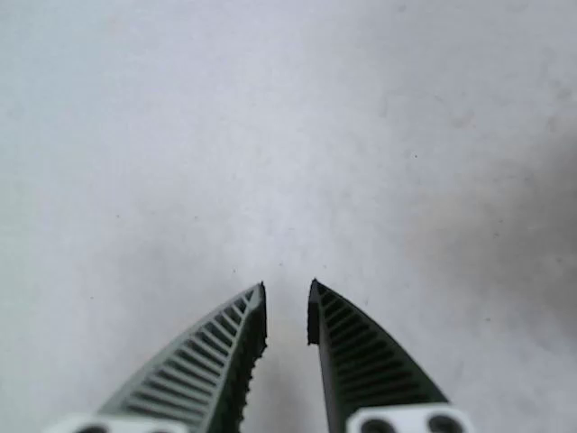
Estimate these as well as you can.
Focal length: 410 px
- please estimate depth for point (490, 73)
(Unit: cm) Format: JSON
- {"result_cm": 14.8}
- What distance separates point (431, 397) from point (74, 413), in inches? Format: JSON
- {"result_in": 5.0}
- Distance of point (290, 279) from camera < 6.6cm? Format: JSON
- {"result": false}
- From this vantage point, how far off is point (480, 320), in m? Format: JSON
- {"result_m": 0.126}
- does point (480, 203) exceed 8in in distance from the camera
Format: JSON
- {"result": false}
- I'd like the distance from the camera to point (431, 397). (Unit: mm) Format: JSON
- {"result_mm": 74}
